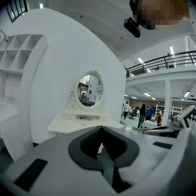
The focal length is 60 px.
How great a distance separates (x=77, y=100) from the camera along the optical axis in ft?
2.90

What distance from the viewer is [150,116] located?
2911 mm

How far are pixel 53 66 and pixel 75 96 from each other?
23.50 inches

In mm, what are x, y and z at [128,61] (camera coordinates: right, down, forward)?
(2960, -3569, 4660)

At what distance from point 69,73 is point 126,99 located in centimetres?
565.6

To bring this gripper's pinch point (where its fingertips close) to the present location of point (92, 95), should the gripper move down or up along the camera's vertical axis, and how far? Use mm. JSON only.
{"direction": "up", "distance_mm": 99}

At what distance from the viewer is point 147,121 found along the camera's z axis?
265.1cm

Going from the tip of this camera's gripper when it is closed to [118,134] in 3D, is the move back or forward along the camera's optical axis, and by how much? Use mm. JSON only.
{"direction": "back", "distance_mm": 43}

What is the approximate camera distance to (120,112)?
4.529 ft

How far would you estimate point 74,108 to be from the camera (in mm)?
877

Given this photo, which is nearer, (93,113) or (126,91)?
(93,113)

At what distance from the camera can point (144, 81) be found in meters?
2.58

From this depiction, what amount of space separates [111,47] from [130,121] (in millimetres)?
6693

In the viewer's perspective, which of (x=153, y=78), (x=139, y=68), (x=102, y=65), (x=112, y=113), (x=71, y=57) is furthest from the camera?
(x=139, y=68)

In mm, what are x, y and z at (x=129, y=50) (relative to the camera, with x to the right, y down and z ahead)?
(2444, -3874, 3489)

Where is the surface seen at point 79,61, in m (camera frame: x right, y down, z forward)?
(-0.322, -0.639, 0.890)

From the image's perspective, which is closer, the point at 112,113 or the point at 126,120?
the point at 112,113

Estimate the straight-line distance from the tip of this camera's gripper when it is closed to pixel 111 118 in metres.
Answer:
1.23

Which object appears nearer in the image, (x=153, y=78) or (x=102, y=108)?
(x=102, y=108)

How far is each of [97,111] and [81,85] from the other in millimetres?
543

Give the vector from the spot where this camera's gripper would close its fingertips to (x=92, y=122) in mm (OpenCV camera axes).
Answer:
(-100, 300, 711)

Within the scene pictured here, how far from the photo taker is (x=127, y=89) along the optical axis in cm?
454.5

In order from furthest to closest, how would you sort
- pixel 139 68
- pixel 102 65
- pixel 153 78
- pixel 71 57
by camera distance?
pixel 139 68
pixel 153 78
pixel 102 65
pixel 71 57

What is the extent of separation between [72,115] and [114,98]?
906mm

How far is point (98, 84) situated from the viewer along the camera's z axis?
1.09 m

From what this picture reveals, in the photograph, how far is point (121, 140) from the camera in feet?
0.18

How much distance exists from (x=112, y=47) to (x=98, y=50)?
4581mm
